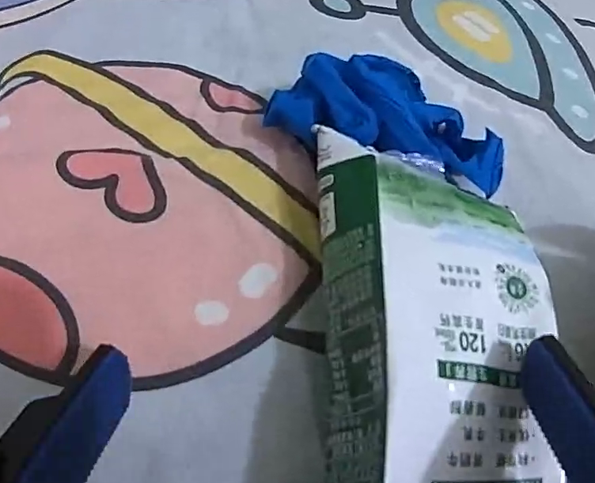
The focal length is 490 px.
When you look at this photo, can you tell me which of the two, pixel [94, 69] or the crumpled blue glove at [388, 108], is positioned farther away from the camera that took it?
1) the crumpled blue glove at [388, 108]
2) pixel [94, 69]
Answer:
2
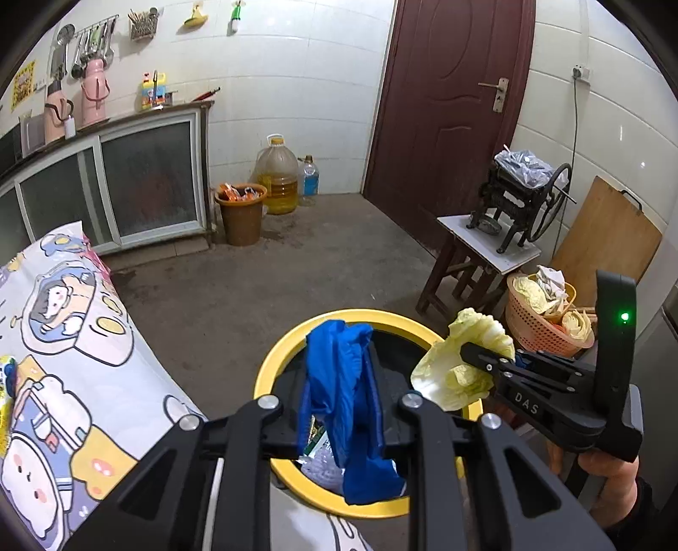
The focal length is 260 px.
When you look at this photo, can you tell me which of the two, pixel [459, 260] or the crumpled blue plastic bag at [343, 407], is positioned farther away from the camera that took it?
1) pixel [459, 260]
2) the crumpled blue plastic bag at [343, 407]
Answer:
1
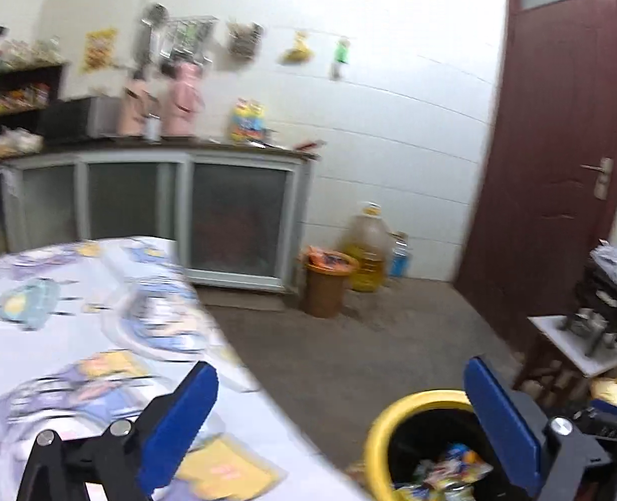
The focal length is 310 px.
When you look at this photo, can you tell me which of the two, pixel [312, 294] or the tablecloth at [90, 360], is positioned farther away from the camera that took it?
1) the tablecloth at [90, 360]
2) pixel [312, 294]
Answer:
2
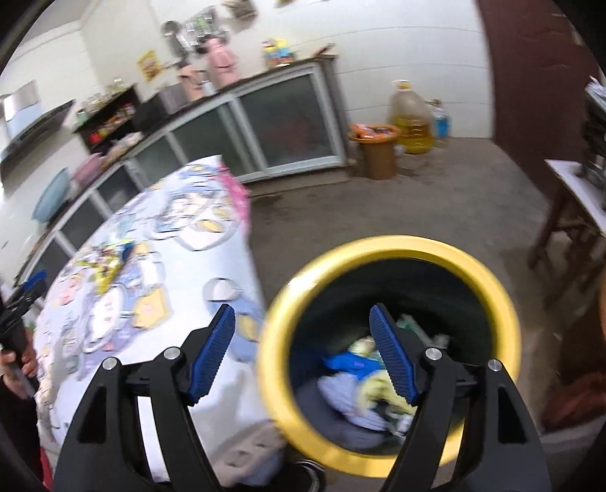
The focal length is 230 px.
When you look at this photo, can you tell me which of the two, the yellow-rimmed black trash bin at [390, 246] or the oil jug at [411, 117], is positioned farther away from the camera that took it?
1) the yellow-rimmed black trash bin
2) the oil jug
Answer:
2
